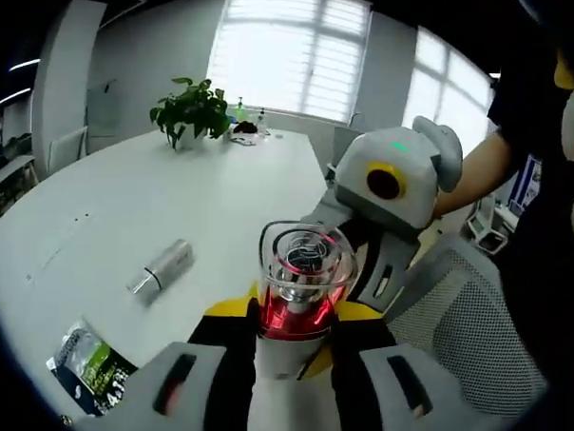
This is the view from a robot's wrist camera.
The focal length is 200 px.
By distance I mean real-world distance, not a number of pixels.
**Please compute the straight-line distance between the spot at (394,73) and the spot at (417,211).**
265.0 cm

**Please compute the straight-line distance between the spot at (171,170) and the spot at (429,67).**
304.9 cm

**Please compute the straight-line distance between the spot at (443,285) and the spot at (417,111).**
269.9 cm

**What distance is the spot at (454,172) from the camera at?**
9.4 cm

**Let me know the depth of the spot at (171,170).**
56.9 cm

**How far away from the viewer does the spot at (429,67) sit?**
158.2 cm

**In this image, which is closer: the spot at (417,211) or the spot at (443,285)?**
the spot at (417,211)

